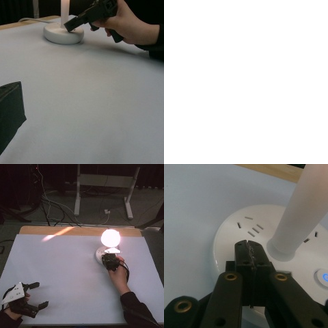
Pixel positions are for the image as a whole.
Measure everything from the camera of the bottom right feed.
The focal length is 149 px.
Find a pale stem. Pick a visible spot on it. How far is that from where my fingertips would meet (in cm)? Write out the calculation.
Where the fingertips would meet: at (243, 254), depth: about 11.2 cm
Pale stem: at (309, 205), depth: about 7.8 cm
Forward = object depth - fingertip depth = 7.8 - 11.2 = -3.4 cm
Right of the fingertips: about 3.2 cm
Down from the fingertips: about -2.8 cm
Distance = sqrt(forward^2 + right^2 + down^2) = sqrt((-3.4)^2 + 3.2^2 + (-2.8)^2) = 5.4 cm
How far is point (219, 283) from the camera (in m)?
0.067
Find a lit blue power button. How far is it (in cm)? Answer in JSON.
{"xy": [325, 277], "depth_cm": 11.3}
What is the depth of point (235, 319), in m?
0.047
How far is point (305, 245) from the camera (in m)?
0.131
